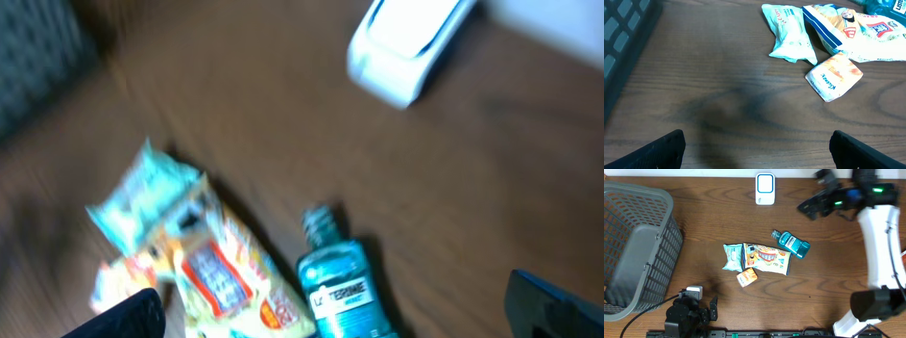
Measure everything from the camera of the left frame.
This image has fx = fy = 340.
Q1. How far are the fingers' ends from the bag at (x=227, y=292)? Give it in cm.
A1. The bag at (x=227, y=292) is 28.4 cm away.

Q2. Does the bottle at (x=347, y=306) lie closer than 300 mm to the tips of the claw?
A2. Yes

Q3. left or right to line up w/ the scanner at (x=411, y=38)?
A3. For the scanner at (x=411, y=38), it's right.

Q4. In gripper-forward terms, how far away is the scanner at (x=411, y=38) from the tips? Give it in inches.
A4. 11.8 in along the approach axis.

